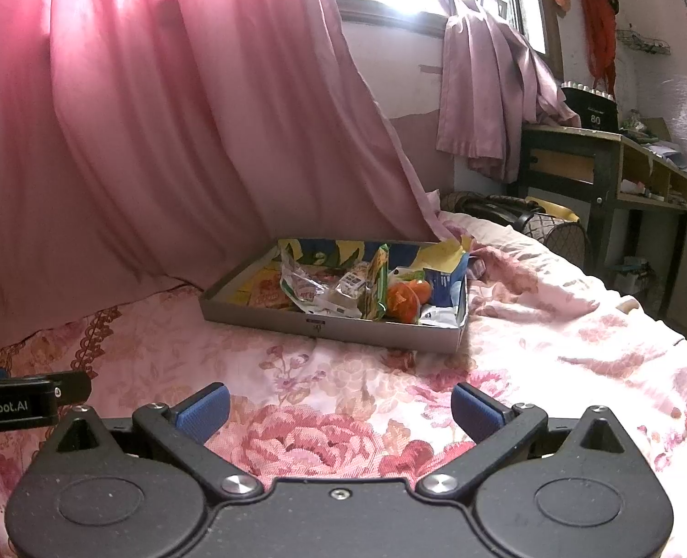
Question: Less than 28 cm between the lens and pixel (112,296)?
Answer: no

Question: how far apart pixel (600,372) and pixel (420,443)
No need to be exact.
Answer: A string stretched from pixel (600,372) to pixel (420,443) would measure 24 cm.

Question: By how much does the camera's distance to pixel (600,372) exceed its distance to pixel (238,548)? No need to be exact.
Answer: The front-to-back separation from pixel (238,548) back to pixel (600,372) is 27 cm.

Question: How far is pixel (238,548) away from pixel (112,296)? No need to be exact.
Answer: From pixel (238,548) to pixel (112,296) it is 61 cm.

Question: Quick one: depth of pixel (326,285)? No need to be exact.
Answer: From the viewpoint of this photo, pixel (326,285) is 45 cm away.

Question: Roughly how far is pixel (307,182) from pixel (326,285) in the actual scene? No need to be exact.
Answer: The direct distance between pixel (307,182) and pixel (326,285) works out to 27 cm.

